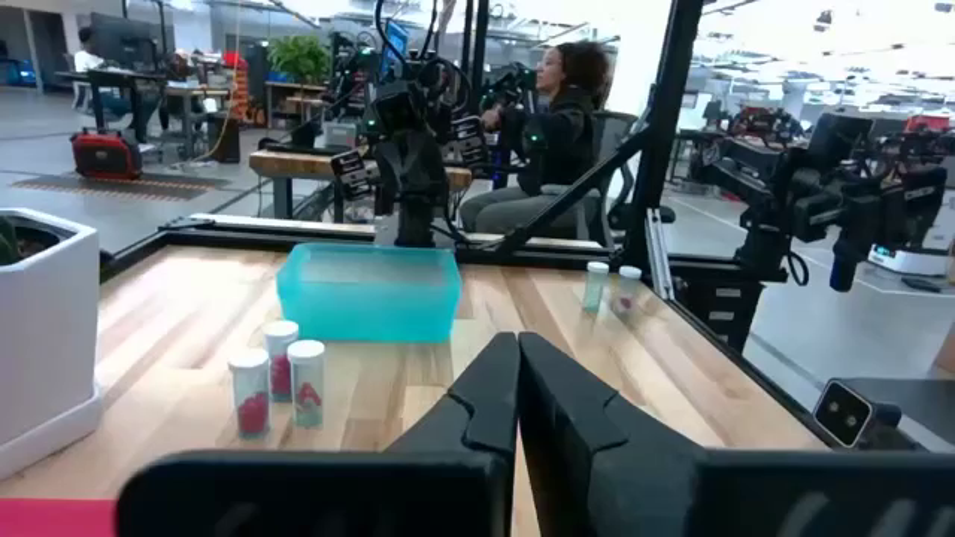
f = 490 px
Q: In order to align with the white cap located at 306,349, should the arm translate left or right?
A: left
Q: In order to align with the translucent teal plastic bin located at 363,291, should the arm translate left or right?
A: left
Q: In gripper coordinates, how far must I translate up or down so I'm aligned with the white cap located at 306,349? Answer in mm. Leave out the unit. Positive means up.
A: -122
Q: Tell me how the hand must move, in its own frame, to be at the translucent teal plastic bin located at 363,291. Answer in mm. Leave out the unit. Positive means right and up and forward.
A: [-129, -128, 352]
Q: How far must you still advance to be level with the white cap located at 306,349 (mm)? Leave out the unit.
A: 222
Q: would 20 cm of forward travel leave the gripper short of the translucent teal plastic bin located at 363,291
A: yes
